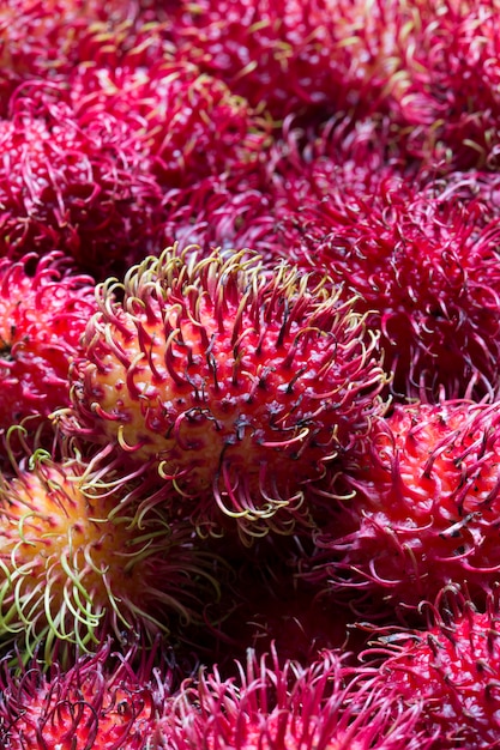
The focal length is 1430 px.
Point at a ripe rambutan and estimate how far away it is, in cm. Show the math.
Pixel: (226, 381)
Endpoints: (84, 343), (369, 417)
Apparent span = √((369 − 84)² + (417 − 343)²) = 294 px
Real span ≈ 5.2 cm
Depth = focal length × real span ÷ apparent span = 1430 × 5.2 ÷ 294 = 25.3 cm
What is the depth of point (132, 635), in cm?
26.3
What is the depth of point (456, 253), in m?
0.278
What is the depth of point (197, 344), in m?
0.251
